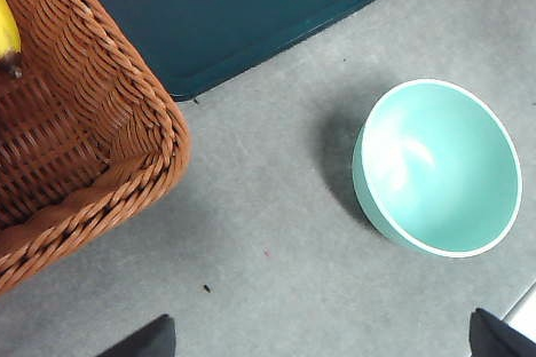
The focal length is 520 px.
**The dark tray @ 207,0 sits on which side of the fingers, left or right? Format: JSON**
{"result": "left"}

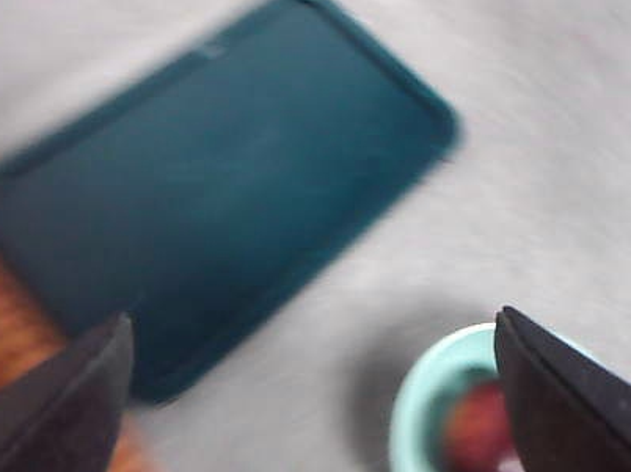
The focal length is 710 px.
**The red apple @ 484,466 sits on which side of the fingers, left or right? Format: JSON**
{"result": "right"}

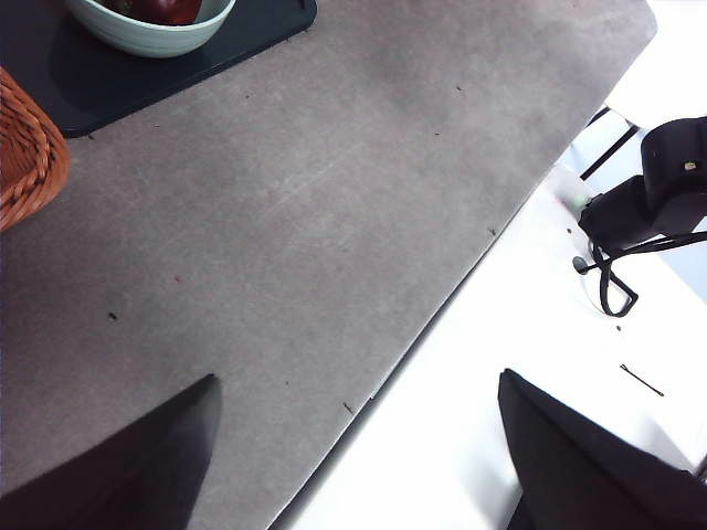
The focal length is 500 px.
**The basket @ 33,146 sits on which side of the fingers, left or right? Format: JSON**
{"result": "left"}

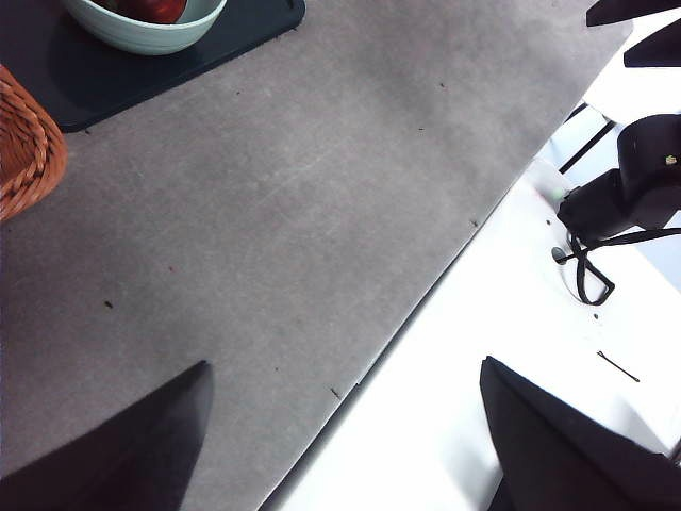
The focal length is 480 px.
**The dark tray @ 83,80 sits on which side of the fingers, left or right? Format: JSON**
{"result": "left"}

